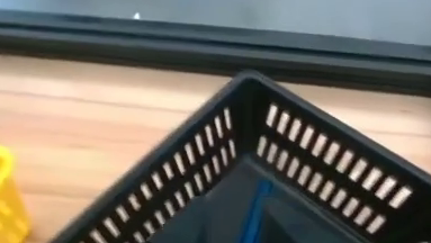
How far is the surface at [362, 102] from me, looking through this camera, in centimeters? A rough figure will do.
24 cm, roughly.
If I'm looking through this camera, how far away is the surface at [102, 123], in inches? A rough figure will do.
Depth: 9 in.
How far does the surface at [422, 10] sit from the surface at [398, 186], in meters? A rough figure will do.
They're about 1.32 m apart.
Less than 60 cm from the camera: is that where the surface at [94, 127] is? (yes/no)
yes
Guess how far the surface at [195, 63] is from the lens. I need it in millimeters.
It's about 254 mm away.
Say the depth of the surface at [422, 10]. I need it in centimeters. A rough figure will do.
It's 126 cm away.
